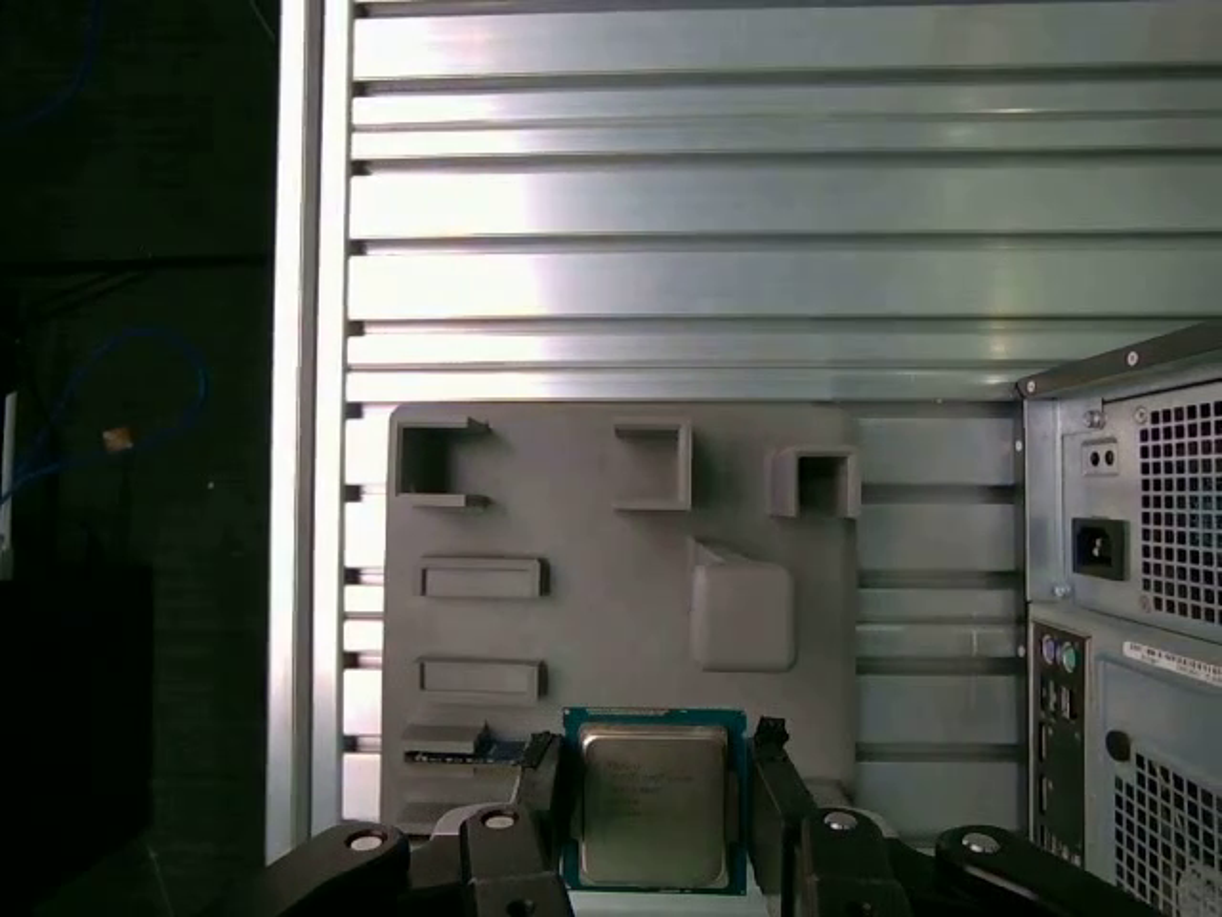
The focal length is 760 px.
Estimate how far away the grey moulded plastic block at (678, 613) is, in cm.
35.3
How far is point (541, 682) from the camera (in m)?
0.350
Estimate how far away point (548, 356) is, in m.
0.364
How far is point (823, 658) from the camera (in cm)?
34.6
